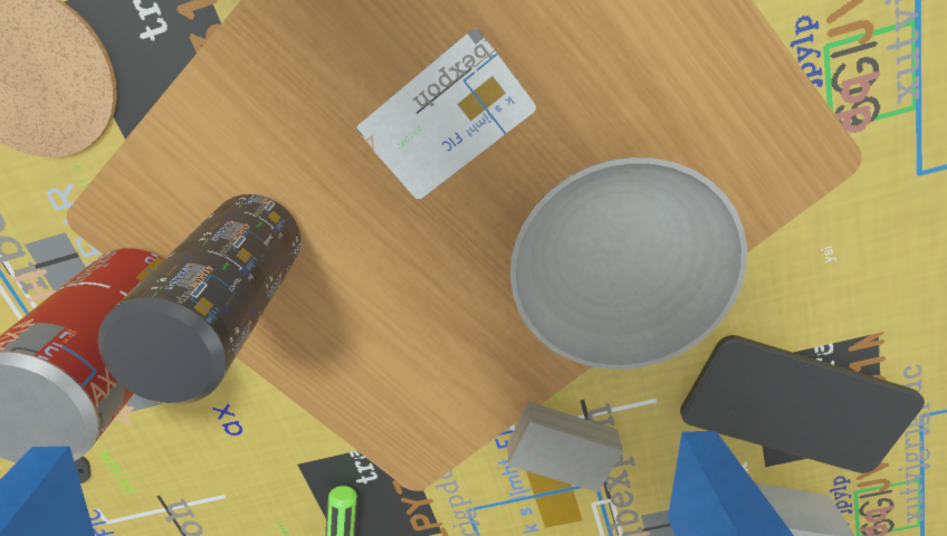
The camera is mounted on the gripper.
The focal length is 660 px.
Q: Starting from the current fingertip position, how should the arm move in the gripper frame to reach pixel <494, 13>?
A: right 1.6 in, then up 2.6 in, then forward 10.6 in
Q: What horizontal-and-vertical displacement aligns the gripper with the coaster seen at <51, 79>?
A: left 7.7 in, then up 1.3 in
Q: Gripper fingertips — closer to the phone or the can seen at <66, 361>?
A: the can
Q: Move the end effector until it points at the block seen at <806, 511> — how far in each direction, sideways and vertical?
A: right 10.1 in, then down 9.9 in
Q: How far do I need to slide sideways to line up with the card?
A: right 0.6 in
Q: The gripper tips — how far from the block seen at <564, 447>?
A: 13.2 in
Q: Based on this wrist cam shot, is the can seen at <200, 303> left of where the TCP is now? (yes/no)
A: yes
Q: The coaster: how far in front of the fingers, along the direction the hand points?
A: 11.2 in
